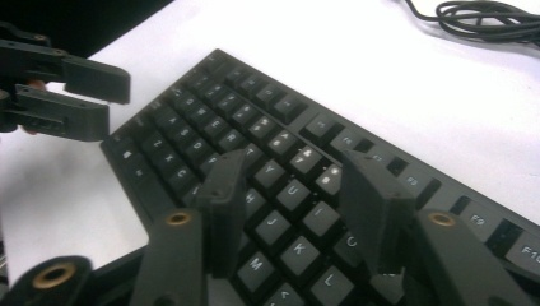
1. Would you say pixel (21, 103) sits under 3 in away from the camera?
no
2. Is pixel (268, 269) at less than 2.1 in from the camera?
no
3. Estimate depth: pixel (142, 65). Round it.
around 12 in
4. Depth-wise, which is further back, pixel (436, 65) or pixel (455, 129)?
pixel (436, 65)
